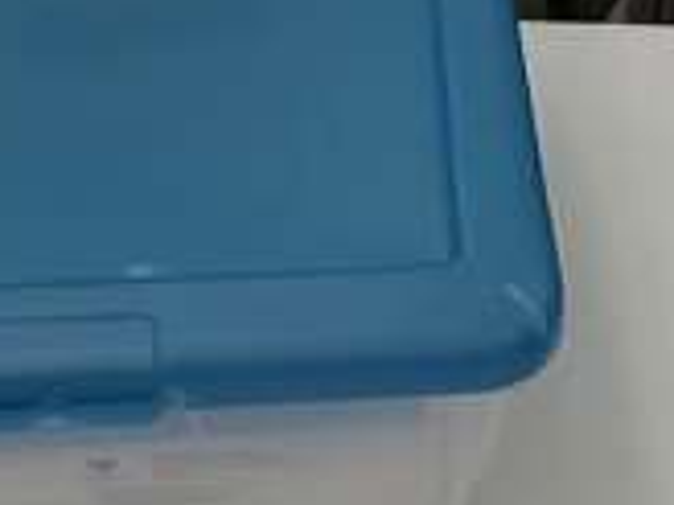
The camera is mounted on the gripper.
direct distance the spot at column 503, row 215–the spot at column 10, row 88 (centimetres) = 17.3
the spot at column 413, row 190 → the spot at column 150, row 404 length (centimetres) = 9.6
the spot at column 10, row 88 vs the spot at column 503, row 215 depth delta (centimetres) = 6.6
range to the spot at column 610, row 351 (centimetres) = 57.5
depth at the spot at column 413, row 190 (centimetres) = 36.5
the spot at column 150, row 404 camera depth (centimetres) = 33.5
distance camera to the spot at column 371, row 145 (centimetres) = 38.3
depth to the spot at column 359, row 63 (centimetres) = 41.4
